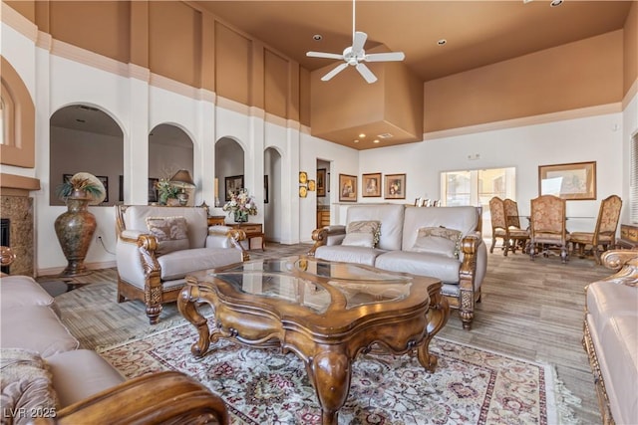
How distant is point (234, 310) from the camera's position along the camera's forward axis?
1.40 m

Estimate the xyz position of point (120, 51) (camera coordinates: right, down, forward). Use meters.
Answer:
(-3.08, -2.50, 4.51)

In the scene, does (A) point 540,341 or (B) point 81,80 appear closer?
(A) point 540,341

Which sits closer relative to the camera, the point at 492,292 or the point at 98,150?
the point at 492,292

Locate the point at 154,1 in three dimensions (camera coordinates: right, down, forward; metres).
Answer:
(-2.72, -3.49, 4.80)

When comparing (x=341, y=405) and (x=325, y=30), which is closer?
(x=341, y=405)

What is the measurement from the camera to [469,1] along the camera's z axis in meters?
4.85

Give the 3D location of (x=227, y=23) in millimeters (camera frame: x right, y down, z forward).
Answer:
(-1797, -3732, 5730)

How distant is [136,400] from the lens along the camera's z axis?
58cm

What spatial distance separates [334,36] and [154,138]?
5874mm

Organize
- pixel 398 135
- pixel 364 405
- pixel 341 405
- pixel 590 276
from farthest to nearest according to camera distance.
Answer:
1. pixel 398 135
2. pixel 590 276
3. pixel 364 405
4. pixel 341 405

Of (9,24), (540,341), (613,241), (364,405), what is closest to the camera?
(364,405)

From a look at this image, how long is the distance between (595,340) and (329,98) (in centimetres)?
700

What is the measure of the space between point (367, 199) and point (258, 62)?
4.98 meters

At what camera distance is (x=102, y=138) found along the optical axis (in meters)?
7.95

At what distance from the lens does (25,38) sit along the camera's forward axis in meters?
3.51

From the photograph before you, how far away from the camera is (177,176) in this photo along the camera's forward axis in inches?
206

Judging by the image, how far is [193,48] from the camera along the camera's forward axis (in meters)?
5.39

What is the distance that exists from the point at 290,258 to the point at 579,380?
203 centimetres

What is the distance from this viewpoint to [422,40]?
19.9ft

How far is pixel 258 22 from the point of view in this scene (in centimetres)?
564

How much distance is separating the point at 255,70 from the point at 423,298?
6.34m

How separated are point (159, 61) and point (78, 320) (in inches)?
171
